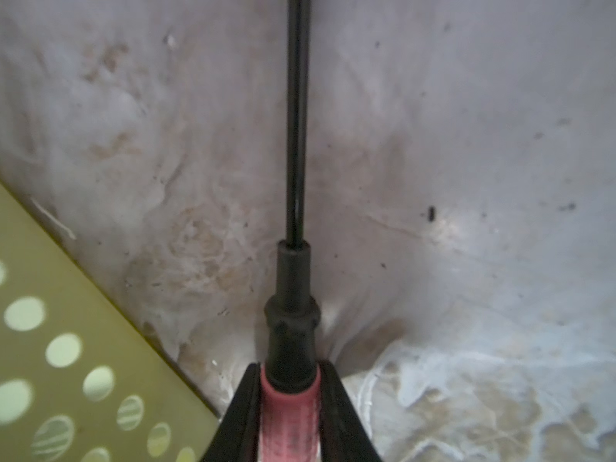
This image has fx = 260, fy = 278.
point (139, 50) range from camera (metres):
0.06
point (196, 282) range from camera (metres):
0.09
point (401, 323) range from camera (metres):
0.08
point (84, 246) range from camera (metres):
0.09
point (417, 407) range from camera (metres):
0.10
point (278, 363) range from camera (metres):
0.08
